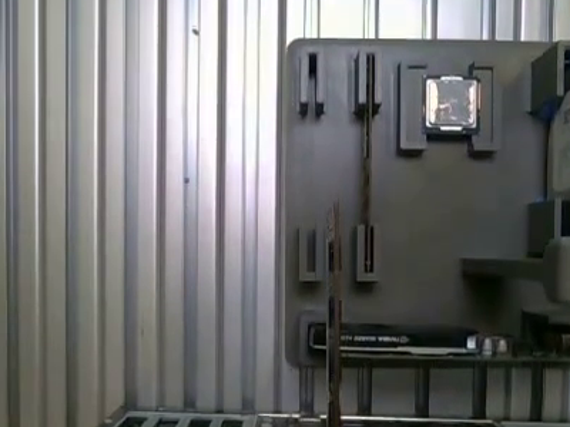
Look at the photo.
To grasp the processor chip near (452, 96), the gripper must open about 3.3 centimeters.
Relative to the camera, the processor chip near (452, 96) sits at a depth of 35.4 centimeters.
